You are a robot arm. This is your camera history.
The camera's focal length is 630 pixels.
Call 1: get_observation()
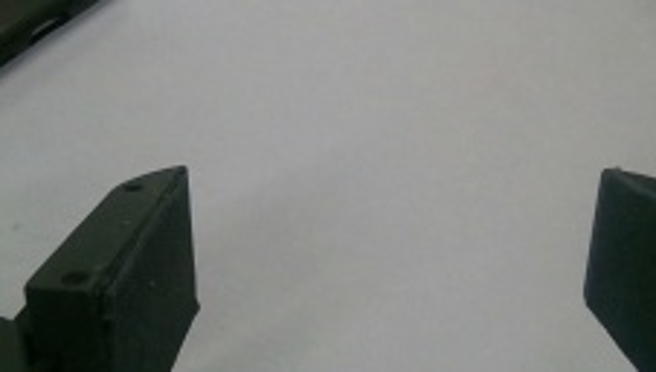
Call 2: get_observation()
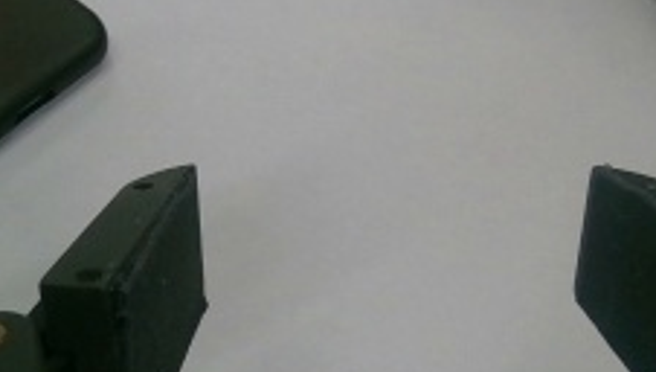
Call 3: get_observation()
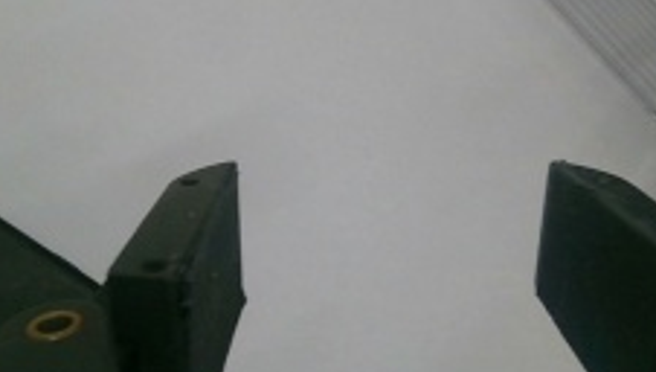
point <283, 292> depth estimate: 0.203 meters
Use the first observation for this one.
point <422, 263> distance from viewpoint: 0.188 meters
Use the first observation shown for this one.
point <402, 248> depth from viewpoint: 0.188 meters
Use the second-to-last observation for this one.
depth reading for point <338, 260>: 0.196 meters
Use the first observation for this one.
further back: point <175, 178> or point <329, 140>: point <329, 140>
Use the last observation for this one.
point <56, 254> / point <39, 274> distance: 0.014 meters
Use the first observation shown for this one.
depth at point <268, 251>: 0.173 meters
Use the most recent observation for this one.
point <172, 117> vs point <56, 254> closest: point <56, 254>
